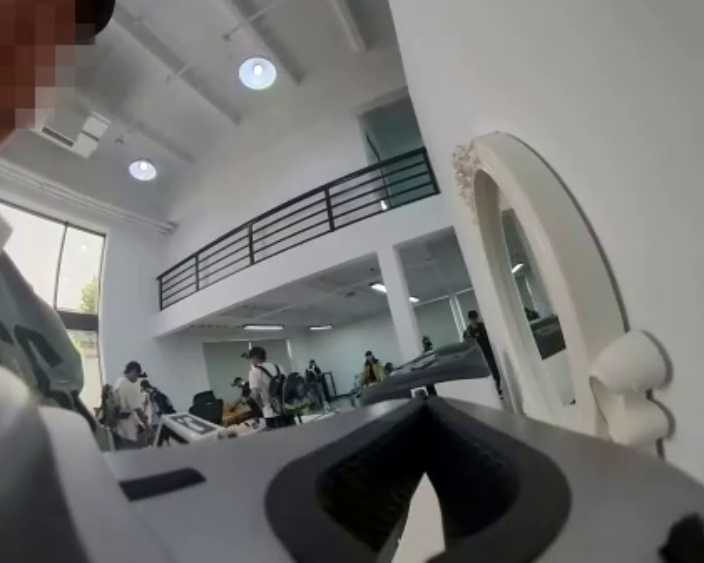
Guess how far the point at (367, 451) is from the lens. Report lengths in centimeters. Looks like 7.1 cm.
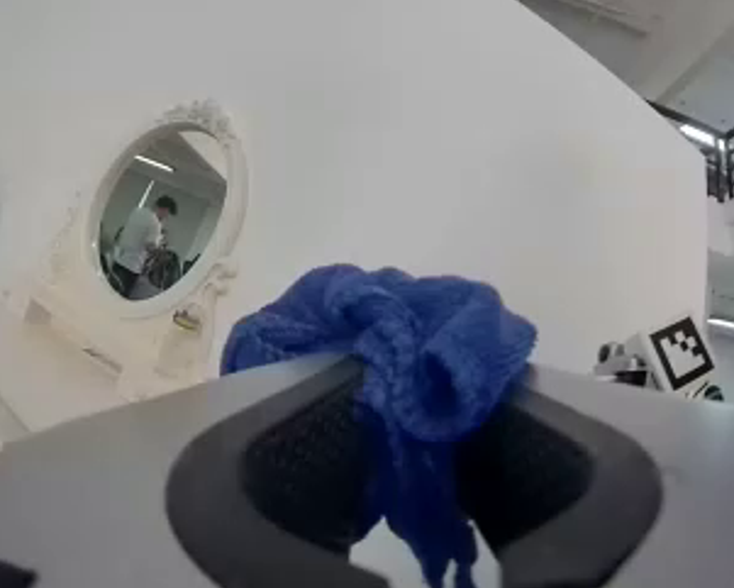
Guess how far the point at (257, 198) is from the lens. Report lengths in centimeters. Looks like 105.5 cm.
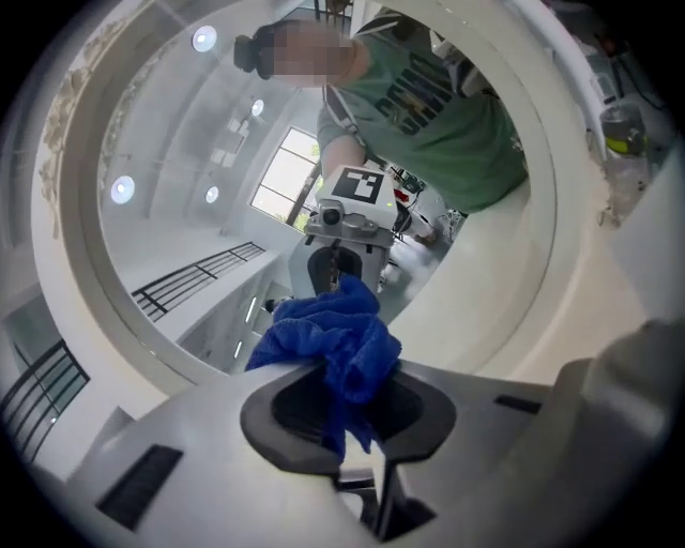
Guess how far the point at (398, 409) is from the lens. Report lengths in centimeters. Looks like 6.9 cm.
